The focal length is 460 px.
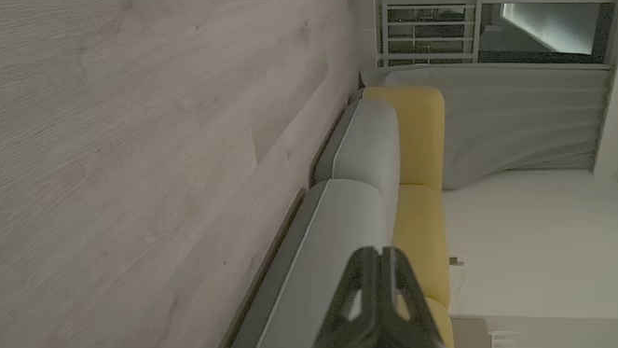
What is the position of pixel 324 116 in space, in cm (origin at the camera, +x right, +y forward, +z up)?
(8.6, 247.0, 30.7)

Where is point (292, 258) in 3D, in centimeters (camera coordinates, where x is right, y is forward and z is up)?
(-5.2, 145.4, -26.7)

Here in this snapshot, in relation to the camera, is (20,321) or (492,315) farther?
(492,315)

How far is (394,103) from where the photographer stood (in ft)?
10.133

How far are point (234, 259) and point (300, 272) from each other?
7.82 inches

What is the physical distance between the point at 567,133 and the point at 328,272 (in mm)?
3281

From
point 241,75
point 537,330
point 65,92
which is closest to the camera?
point 65,92

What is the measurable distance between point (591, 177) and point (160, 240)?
3984 mm

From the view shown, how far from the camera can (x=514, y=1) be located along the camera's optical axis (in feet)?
12.140

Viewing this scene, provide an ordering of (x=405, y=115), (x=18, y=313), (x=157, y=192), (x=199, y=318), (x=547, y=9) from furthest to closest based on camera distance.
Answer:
(x=547, y=9) > (x=405, y=115) > (x=199, y=318) > (x=157, y=192) > (x=18, y=313)

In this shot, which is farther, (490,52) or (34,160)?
(490,52)

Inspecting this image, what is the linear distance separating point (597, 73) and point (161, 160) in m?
3.800

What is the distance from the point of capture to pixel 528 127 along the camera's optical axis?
3750mm

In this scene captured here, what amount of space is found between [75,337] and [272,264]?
2.552 ft

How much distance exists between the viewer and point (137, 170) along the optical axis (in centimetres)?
88.6

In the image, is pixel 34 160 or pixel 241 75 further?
pixel 241 75

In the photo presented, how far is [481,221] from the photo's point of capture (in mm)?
3296

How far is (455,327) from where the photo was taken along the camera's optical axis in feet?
7.650

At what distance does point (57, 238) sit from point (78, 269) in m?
0.063

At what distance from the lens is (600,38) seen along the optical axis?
11.945ft

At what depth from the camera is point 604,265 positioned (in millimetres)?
2670

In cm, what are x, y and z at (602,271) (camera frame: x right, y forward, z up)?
(187.1, 262.2, -61.6)

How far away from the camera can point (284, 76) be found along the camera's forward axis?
1.769 meters
